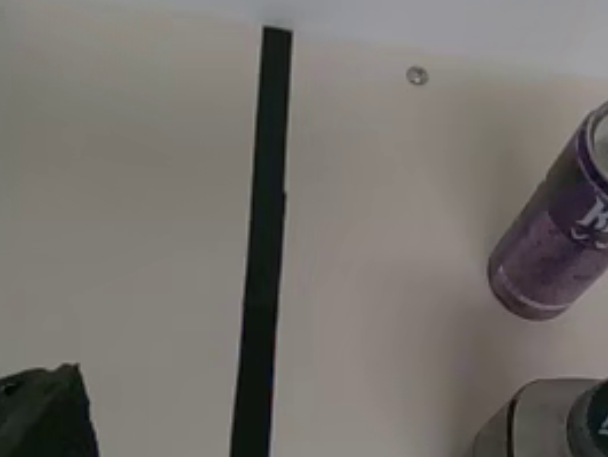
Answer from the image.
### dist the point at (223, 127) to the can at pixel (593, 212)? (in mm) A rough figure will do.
236 mm

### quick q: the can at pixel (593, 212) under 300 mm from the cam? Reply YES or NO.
NO

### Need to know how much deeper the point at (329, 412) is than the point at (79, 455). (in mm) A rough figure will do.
371 mm

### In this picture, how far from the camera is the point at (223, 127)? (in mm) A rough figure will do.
553 mm

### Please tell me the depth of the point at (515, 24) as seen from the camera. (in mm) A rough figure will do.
566 mm

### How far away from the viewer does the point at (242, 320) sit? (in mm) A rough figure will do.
500 mm

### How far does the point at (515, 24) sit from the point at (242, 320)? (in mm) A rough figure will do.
251 mm

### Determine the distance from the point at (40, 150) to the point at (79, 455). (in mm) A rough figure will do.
443 mm

